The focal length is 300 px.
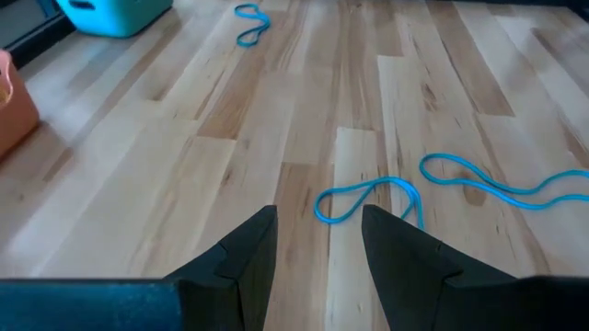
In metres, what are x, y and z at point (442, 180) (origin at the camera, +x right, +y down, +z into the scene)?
(0.115, 0.010, 0.234)

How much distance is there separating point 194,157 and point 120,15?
0.248m

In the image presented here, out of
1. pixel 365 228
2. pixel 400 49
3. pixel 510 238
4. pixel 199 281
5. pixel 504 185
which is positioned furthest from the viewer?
pixel 400 49

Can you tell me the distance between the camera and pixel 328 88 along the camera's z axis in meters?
0.319

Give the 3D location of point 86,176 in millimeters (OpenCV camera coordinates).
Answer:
(-168, 6, 236)

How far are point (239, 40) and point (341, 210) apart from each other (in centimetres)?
27.9

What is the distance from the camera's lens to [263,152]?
0.255 metres

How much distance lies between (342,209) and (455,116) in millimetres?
163

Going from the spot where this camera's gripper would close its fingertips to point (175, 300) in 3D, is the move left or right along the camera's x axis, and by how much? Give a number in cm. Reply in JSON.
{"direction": "left", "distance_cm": 2.4}

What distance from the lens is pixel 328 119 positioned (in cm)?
28.5

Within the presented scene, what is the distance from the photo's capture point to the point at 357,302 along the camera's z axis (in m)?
0.176

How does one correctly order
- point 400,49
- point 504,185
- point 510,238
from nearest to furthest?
1. point 510,238
2. point 504,185
3. point 400,49

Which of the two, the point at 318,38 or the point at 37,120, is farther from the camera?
the point at 318,38

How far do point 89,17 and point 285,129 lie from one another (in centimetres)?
30.0

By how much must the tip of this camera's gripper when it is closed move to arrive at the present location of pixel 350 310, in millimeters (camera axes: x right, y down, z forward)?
(21, 64, 63)

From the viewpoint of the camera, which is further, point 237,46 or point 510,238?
point 237,46

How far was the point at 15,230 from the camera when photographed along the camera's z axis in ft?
0.667

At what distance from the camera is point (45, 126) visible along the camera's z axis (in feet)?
0.897

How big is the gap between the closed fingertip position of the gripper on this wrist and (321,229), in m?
0.101

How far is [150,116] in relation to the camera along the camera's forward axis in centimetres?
28.5

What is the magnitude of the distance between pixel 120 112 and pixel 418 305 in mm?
309

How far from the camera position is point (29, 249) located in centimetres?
19.4

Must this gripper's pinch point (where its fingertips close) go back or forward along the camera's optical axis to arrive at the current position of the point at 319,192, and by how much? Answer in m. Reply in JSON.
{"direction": "forward", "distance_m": 0.119}

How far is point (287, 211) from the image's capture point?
21.7 cm

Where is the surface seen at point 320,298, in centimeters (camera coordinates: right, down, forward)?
(1.4, 7.7, 17.7)

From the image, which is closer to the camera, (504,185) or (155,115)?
(504,185)

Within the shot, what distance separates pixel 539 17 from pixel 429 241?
0.561 meters
